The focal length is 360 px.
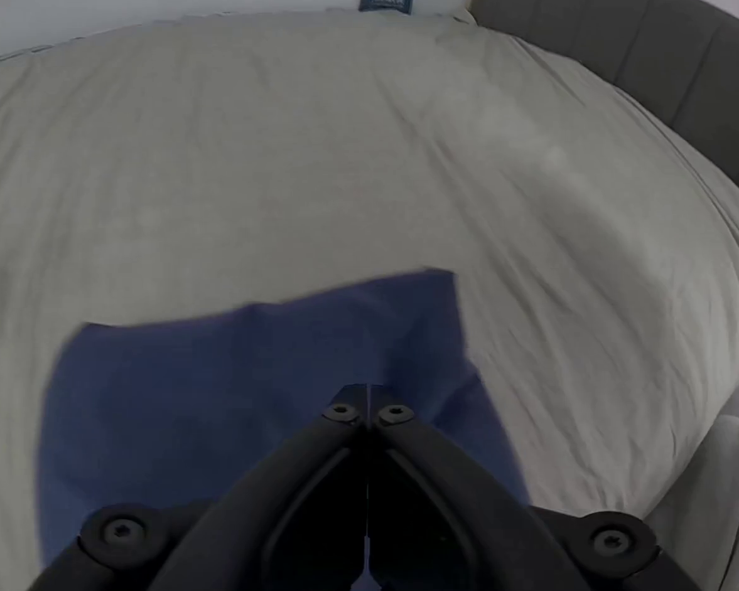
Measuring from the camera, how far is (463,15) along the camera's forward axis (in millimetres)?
863

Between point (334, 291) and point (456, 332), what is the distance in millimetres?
82

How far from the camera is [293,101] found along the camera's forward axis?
0.362 meters

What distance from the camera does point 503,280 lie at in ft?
0.843

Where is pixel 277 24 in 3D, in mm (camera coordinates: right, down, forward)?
(-207, -576, 603)

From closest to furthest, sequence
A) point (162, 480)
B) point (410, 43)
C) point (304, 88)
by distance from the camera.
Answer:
point (162, 480) < point (304, 88) < point (410, 43)

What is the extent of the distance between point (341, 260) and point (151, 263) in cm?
13.4

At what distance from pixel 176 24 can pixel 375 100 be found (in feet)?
2.120

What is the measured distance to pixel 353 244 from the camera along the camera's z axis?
25.6cm

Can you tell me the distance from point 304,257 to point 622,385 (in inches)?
9.69

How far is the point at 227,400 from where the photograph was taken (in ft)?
0.585

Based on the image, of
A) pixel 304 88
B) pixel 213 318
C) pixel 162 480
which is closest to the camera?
pixel 162 480

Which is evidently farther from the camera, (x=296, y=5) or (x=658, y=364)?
(x=296, y=5)

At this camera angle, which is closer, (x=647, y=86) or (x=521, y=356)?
(x=521, y=356)

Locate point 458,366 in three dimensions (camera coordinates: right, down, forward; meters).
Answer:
(0.052, 0.043, 0.210)

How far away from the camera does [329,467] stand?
76 mm

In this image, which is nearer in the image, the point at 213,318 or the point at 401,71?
the point at 213,318

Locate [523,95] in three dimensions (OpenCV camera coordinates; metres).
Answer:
(0.246, -0.306, 0.466)

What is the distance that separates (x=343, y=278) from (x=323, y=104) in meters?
0.247

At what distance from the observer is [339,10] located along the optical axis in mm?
834

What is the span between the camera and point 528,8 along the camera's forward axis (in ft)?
2.148

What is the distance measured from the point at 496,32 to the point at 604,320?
0.913 meters

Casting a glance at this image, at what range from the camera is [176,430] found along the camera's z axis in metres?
0.163
